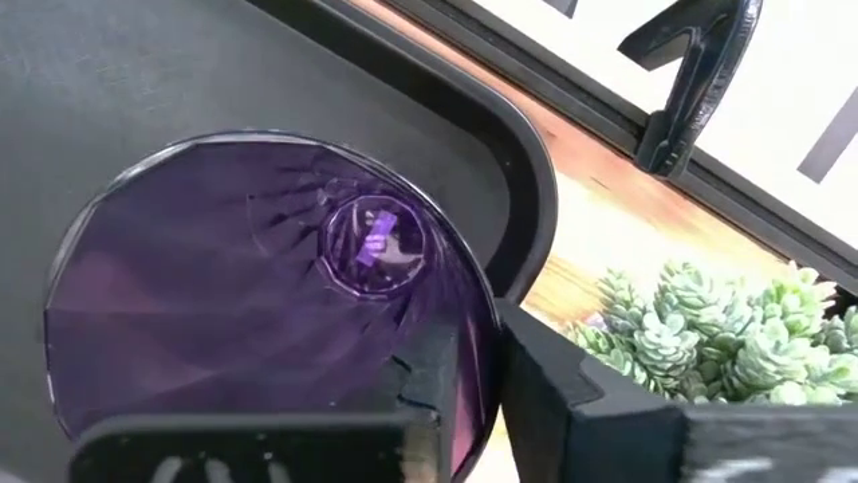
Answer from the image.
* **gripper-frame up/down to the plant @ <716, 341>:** 2.8 centimeters down
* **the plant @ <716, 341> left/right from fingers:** 8.4 centimeters right
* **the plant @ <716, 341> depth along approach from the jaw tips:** 3.0 centimeters
